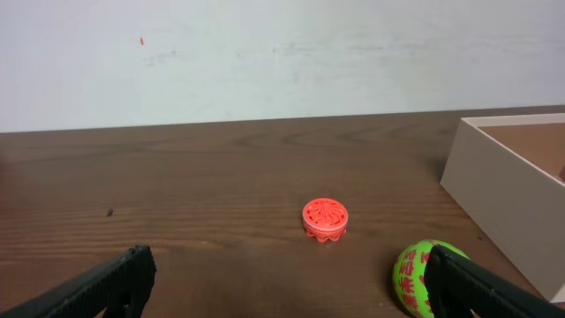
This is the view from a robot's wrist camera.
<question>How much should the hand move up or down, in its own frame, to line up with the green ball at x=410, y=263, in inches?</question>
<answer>The gripper's vertical error to the green ball at x=410, y=263, expressed in its own frame, is 4.2 in down.</answer>
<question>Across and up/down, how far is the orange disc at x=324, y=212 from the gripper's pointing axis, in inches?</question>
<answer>Shift 1.8 in to the right and 5.1 in down.</answer>
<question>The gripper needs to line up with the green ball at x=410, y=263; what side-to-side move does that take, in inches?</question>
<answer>My estimate is 4.0 in to the right.</answer>
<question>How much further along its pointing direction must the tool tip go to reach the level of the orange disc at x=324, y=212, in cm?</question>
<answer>Looks like 20.1 cm.</answer>
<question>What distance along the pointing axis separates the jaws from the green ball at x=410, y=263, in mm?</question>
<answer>101 mm.</answer>
